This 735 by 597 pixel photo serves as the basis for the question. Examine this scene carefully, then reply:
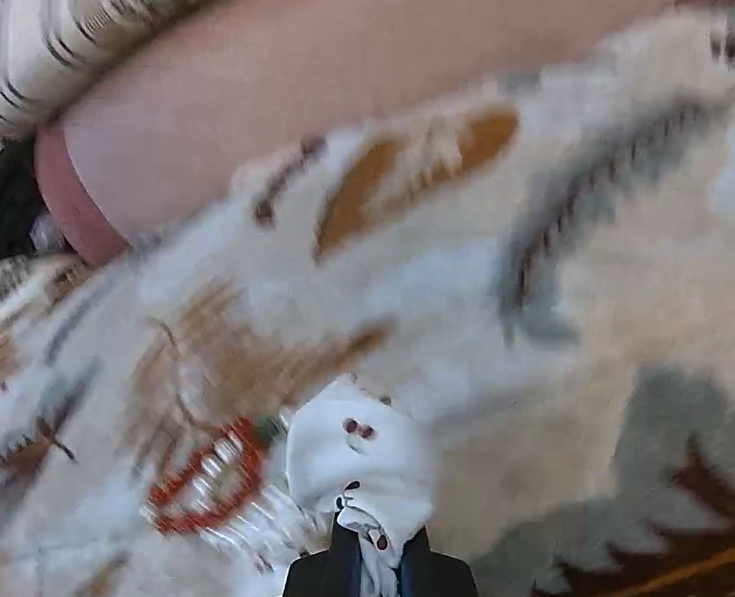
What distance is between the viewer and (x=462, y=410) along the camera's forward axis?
0.537 ft

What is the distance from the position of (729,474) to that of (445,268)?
14.6 cm

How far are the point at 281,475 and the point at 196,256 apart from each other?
0.226m

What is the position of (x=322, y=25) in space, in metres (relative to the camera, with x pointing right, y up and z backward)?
(-0.039, 0.247, -0.389)

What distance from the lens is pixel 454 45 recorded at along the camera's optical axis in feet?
1.285

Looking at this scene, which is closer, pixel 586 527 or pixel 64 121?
pixel 586 527

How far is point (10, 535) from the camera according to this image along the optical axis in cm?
22.1

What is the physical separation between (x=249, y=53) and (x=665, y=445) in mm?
435

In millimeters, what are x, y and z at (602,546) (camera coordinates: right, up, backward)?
(66, -66, -112)

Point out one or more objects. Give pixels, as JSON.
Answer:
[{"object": "bracelets", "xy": [210, 483]}]

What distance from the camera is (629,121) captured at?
0.248 metres

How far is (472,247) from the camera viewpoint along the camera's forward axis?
0.223 metres

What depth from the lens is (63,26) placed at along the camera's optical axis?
341 mm

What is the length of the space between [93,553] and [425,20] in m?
0.453

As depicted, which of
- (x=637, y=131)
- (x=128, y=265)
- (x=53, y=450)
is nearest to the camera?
(x=637, y=131)

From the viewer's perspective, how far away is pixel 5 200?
1.876ft

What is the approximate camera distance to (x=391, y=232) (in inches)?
10.10

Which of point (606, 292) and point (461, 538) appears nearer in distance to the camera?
point (461, 538)
